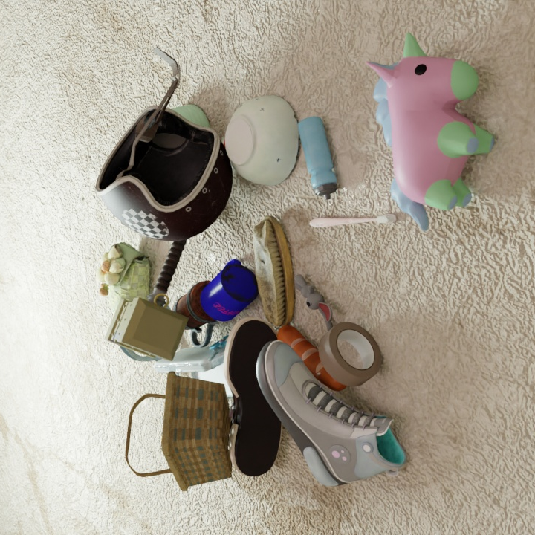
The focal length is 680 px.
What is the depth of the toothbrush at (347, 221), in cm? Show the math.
Edges: (309, 223), (396, 218)
True size parallel to the image plane ≈ 13.4 cm
Size in pixels = √((396 - 309)² + (223 - 218)²) = 87 px
Distance from the camera = focal length · true size / size in pixels = 680 · 13.4 / 87 = 104.7 cm
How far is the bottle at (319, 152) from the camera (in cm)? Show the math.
Edges: (307, 117), (328, 199)
True size parallel to the image plane ≈ 13.2 cm
Size in pixels = √((328 - 307)² + (199 - 117)²) = 85 px
Distance from the camera = focal length · true size / size in pixels = 680 · 13.2 / 85 = 105.6 cm
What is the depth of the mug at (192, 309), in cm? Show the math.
Edges: (194, 285), (205, 345)
True size parallel to the image plane ≈ 12.2 cm
Size in pixels = √((205 - 194)² + (345 - 285)²) = 61 px
Distance from the camera = focal length · true size / size in pixels = 680 · 12.2 / 61 = 136.0 cm
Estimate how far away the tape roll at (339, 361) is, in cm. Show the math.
Edges: (329, 330), (374, 375)
True size parallel to the image plane ≈ 9.6 cm
Size in pixels = √((374 - 329)² + (375 - 330)²) = 64 px
Distance from the camera = focal length · true size / size in pixels = 680 · 9.6 / 64 = 102.0 cm
